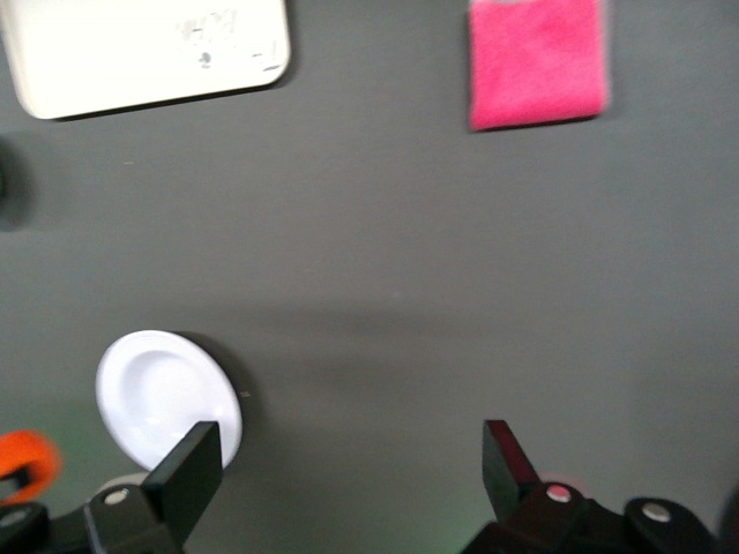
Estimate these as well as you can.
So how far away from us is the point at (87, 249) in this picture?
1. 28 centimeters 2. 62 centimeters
2

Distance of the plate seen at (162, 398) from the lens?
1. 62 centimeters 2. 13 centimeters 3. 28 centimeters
1

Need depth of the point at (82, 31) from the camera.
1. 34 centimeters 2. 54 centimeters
2

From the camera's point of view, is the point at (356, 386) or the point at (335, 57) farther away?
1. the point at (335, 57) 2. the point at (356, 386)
2

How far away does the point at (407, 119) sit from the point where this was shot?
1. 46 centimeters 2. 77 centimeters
1

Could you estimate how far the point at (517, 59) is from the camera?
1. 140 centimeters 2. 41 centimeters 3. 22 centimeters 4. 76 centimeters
2

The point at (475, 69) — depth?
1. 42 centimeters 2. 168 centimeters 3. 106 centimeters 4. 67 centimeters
1

